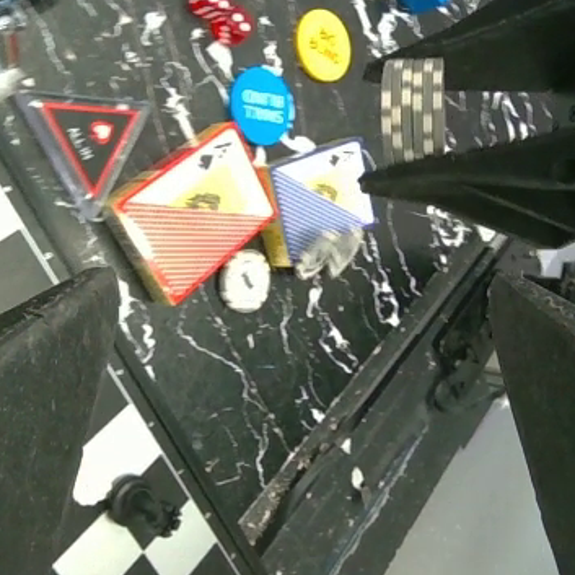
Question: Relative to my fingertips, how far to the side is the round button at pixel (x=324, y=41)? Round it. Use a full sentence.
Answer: The left/right displacement of the round button at pixel (x=324, y=41) relative to the tool tip is 0.01 m right.

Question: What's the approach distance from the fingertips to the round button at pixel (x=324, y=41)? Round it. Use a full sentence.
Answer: Only counting the approach direction, the round button at pixel (x=324, y=41) is forward of the fingertip plane by 0.30 m.

